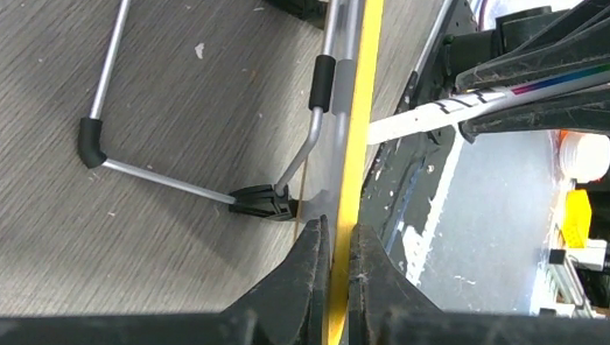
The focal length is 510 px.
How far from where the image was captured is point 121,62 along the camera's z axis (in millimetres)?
289

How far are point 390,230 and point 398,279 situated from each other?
0.39 metres

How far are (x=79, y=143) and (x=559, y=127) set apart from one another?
8.96 inches

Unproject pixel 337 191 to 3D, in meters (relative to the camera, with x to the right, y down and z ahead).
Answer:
(0.010, 0.006, 0.152)

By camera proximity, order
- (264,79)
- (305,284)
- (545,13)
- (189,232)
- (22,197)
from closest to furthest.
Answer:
1. (305,284)
2. (22,197)
3. (189,232)
4. (264,79)
5. (545,13)

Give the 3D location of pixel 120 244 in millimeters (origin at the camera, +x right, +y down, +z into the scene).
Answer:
(-100, 39, 285)

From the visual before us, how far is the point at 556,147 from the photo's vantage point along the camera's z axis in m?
0.91

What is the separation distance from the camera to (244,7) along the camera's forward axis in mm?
356

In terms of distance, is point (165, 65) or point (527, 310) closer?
point (165, 65)

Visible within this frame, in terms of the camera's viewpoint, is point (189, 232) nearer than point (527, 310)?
Yes

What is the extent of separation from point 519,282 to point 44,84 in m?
0.70

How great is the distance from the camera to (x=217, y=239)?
33.3 cm

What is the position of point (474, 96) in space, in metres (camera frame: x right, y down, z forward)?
(0.064, -0.029, 0.185)

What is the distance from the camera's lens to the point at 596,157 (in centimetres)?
87.3

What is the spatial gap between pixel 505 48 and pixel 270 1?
270 millimetres

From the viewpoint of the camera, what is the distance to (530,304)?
0.77m

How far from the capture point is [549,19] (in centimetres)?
47.3

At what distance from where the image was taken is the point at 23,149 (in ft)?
0.82

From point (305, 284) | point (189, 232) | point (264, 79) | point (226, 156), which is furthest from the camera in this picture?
point (264, 79)

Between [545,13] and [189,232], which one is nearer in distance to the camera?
[189,232]

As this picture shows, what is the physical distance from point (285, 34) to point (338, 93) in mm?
224

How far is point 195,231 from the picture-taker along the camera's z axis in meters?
0.32

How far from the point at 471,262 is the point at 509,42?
0.27 m
